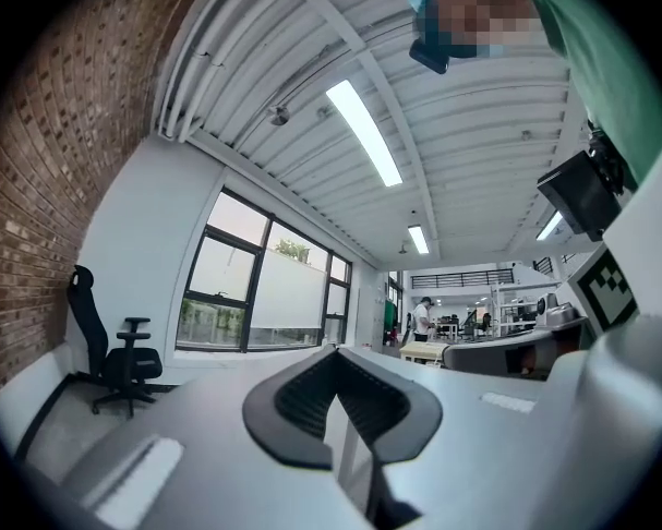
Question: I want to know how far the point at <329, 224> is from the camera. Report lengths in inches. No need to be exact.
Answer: roughly 126 inches

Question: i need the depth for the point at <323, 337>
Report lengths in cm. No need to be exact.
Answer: roughly 327 centimetres

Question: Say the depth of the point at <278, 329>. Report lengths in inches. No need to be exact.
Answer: roughly 100 inches

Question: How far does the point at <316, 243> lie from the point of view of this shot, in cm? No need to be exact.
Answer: roughly 346 centimetres

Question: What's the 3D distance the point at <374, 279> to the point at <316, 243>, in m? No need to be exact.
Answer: roughly 2.49 metres

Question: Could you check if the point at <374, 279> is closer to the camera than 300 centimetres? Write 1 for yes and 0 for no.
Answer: 0

